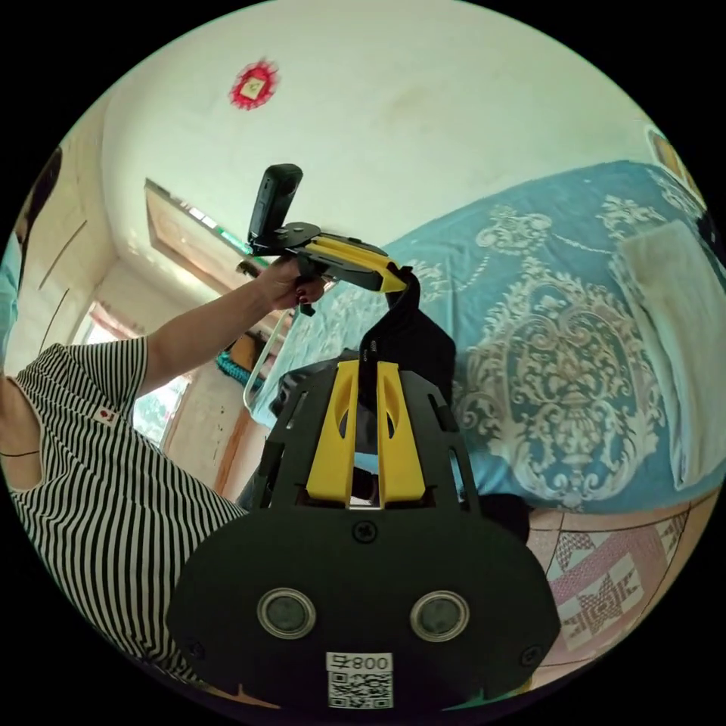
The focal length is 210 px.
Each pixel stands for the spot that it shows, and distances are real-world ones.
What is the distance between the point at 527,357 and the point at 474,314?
8.46 inches

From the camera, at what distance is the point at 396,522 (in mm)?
48

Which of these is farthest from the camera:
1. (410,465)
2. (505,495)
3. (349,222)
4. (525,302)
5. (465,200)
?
(349,222)

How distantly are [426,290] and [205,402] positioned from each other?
166.30 inches

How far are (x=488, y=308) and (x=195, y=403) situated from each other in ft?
14.631

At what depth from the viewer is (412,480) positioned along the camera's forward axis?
2.55 inches

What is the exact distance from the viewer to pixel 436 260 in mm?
806

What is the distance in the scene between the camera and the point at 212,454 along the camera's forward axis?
3.337 m

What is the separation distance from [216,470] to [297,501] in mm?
4718

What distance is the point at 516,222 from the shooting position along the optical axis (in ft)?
1.872

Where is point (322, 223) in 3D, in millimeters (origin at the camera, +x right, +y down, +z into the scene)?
(-288, -1049, 1250)

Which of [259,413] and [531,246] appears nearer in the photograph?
[531,246]

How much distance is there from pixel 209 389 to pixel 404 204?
4.181m

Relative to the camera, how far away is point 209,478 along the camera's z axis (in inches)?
126.95

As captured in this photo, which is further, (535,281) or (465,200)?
(465,200)

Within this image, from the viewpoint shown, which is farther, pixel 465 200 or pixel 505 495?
pixel 465 200

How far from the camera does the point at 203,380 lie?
3357 millimetres

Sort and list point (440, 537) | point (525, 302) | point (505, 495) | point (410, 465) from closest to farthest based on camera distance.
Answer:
1. point (440, 537)
2. point (410, 465)
3. point (505, 495)
4. point (525, 302)

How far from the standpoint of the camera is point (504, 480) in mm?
341

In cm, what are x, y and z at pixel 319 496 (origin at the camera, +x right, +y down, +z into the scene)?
(-1.4, 3.9, 6.1)

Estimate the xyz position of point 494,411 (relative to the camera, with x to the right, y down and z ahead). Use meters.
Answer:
(0.288, 0.080, 0.416)

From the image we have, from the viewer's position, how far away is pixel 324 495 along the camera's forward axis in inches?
2.41

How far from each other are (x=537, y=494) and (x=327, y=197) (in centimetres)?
162.3
